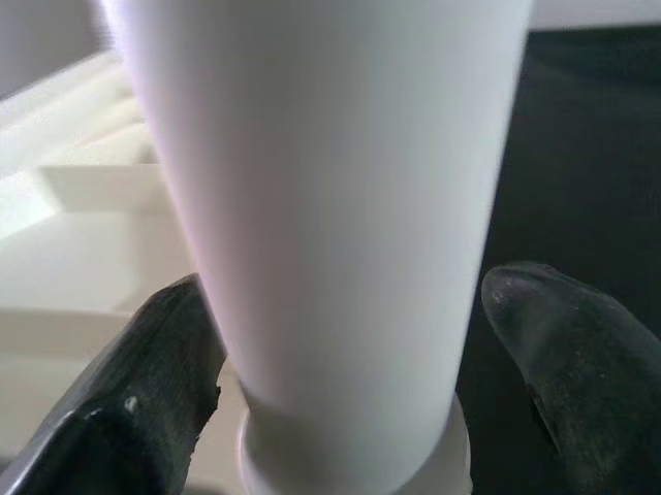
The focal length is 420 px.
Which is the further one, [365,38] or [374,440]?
[374,440]

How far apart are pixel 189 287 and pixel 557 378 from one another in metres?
0.066

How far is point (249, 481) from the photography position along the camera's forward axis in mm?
84

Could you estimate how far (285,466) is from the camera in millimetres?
73

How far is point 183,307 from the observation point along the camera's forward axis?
0.071 metres

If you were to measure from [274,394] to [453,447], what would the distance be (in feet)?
0.126

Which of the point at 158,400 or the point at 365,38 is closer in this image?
the point at 365,38

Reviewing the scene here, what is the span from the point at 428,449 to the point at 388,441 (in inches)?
0.50

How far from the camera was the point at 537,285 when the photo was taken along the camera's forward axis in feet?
0.262

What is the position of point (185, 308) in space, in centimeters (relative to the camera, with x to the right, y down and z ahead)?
(-2.5, 1.1, 7.1)

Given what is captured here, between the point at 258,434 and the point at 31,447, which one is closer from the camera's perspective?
the point at 31,447

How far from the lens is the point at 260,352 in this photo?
62 mm

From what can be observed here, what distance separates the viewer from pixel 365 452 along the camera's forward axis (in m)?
0.066

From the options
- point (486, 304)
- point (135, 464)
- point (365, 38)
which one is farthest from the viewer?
point (486, 304)

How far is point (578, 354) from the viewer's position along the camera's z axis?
2.68 inches

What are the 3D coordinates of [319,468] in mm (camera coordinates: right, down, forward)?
(-2, 38, 69)

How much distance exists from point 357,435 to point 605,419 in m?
0.037

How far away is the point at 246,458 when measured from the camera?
0.270 ft

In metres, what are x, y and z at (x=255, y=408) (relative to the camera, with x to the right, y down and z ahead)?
(-0.013, 0.029, 0.073)

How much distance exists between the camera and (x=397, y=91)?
4.3 centimetres

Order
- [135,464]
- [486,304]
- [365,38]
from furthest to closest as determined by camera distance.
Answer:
[486,304], [135,464], [365,38]

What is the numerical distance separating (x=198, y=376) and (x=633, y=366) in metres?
0.067
